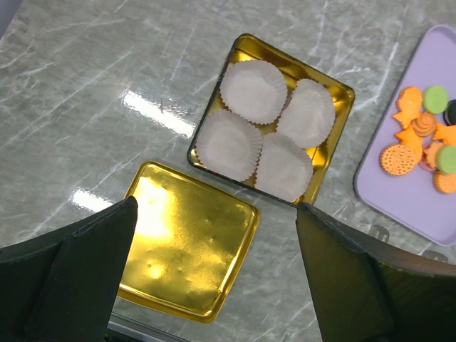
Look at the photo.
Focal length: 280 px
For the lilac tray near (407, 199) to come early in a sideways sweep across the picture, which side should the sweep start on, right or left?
right
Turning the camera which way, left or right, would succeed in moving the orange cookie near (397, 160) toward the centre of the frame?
right
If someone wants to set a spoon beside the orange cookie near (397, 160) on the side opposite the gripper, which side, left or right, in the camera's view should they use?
right
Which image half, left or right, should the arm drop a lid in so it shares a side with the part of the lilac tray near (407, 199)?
right
